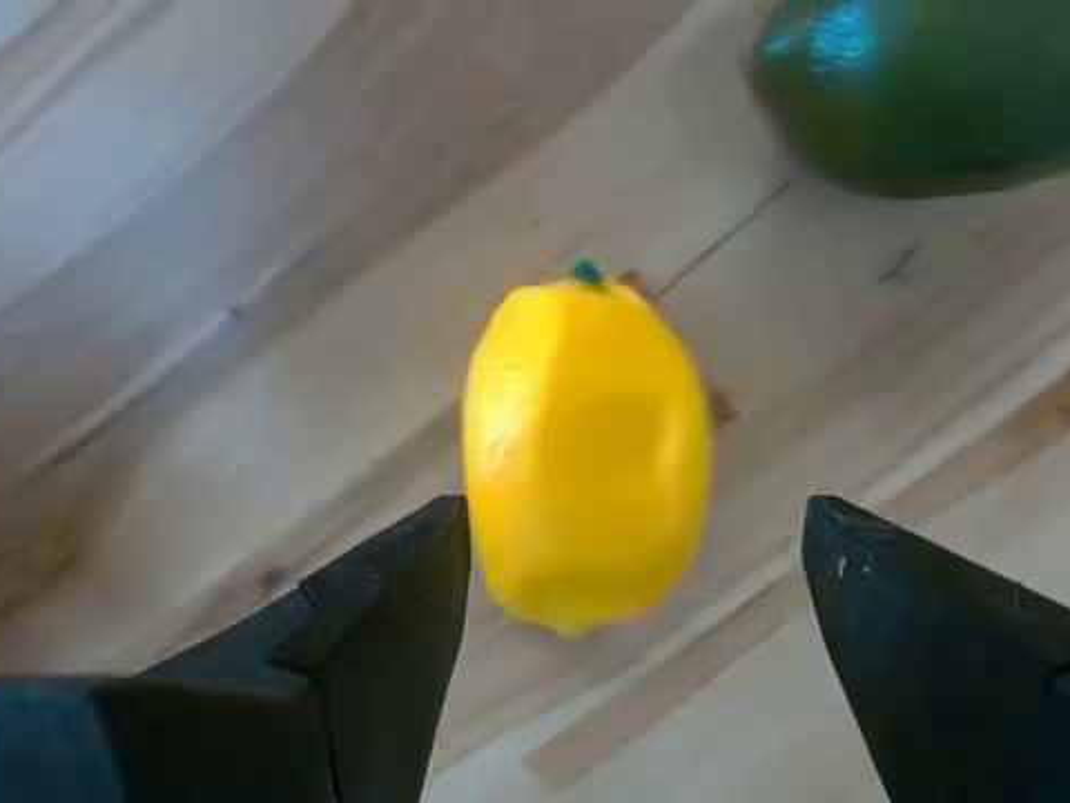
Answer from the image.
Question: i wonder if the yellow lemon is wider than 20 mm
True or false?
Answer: true

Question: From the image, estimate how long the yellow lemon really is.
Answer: 69 mm

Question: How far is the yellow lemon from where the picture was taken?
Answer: 121 mm

